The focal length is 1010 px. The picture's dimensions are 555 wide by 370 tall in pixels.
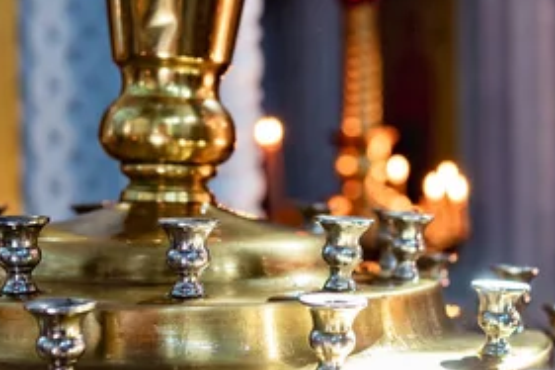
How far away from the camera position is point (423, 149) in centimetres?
710

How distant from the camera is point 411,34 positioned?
7.18 metres

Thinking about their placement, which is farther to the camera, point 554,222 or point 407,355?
point 554,222

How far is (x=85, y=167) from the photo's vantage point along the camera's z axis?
10.9 feet

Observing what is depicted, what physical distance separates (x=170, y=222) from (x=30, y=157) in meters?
2.31

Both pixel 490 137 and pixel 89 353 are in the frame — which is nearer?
pixel 89 353

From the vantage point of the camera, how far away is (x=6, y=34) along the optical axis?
10.8 feet

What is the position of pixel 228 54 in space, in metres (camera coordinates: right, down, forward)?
(-0.07, -0.18, 1.38)

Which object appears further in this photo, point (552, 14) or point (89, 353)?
point (552, 14)

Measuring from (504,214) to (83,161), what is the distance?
372 cm

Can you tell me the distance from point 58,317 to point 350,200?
3032 millimetres

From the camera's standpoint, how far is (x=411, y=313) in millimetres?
1252

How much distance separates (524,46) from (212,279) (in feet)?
17.8

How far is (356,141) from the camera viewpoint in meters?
4.02

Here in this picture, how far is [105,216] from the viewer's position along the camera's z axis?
1.33 meters

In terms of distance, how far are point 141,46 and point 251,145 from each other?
1851 millimetres

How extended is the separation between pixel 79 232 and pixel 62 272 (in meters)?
0.07

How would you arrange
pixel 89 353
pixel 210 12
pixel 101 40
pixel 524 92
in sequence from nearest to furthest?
pixel 89 353
pixel 210 12
pixel 101 40
pixel 524 92

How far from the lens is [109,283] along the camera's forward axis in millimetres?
1185

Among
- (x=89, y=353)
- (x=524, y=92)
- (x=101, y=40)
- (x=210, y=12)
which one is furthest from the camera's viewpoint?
(x=524, y=92)

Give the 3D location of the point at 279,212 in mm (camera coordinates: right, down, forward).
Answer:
(9, 112, 4061)

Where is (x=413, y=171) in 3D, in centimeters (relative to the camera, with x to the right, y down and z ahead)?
(98, -10, 717)

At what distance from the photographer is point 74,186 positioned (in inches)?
130
